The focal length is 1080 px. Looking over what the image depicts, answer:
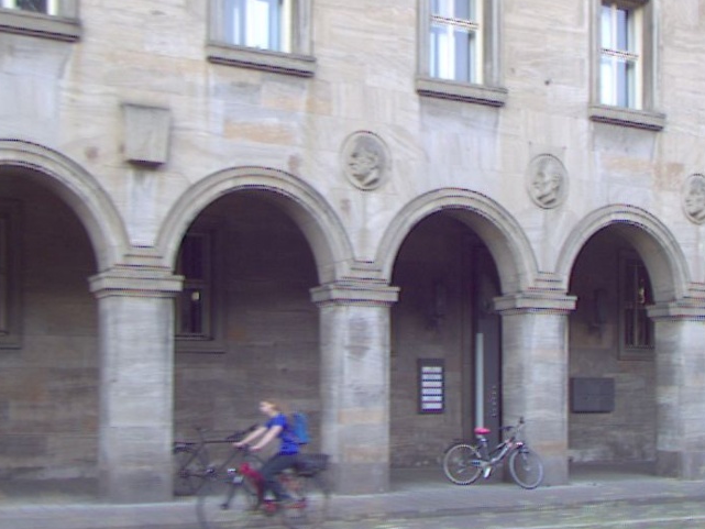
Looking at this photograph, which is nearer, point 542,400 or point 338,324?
point 338,324

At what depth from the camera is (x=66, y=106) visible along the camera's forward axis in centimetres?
1538

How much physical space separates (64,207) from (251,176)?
13.1 feet

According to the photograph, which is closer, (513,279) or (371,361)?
(371,361)

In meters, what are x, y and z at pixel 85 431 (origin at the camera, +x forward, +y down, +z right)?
(18.48, 2.77, -4.59)

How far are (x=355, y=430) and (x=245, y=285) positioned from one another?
426 cm

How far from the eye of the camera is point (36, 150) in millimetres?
15098

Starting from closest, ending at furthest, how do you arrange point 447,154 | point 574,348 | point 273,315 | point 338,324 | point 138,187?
point 138,187 < point 338,324 < point 447,154 < point 273,315 < point 574,348

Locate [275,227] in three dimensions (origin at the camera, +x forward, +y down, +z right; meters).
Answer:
(20.55, -0.65, -1.45)

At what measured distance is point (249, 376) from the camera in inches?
789

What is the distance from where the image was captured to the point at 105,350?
15315 millimetres

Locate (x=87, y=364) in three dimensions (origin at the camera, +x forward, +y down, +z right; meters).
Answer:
(18.65, 1.66, -4.56)

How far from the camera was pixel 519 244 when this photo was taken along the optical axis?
18958 mm

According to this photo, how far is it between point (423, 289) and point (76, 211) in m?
7.06

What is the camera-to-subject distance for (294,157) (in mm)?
16996

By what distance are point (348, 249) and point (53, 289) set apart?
521cm

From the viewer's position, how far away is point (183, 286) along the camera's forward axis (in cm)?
1941

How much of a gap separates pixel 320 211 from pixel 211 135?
2047mm

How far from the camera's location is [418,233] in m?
22.1

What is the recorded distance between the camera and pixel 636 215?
2026 centimetres

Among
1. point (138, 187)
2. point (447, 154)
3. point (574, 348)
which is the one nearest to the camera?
point (138, 187)

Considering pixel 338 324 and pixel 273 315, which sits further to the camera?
pixel 273 315

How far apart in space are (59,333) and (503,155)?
814 centimetres
